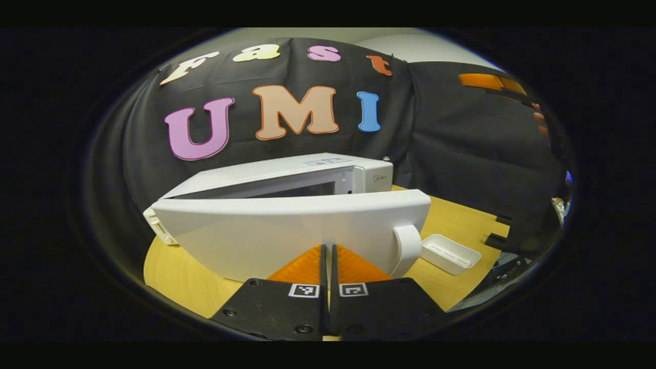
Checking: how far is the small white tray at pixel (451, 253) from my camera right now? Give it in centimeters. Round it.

27 cm.

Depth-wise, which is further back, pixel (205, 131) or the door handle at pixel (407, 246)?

Pixel (205, 131).

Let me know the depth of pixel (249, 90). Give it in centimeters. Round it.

49 cm.

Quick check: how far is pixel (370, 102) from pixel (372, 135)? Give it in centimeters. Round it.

21 cm.

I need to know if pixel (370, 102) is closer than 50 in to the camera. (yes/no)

Yes.

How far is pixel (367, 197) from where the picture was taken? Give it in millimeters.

138 mm.

